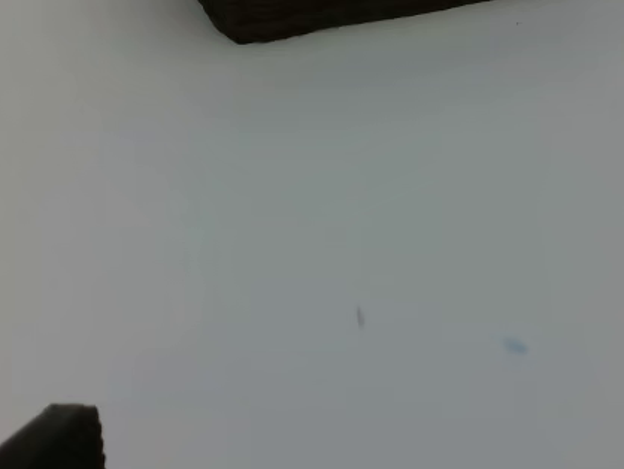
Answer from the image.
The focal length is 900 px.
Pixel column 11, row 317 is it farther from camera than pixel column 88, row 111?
no
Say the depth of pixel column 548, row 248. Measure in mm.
roughly 405 mm
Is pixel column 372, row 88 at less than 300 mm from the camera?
no
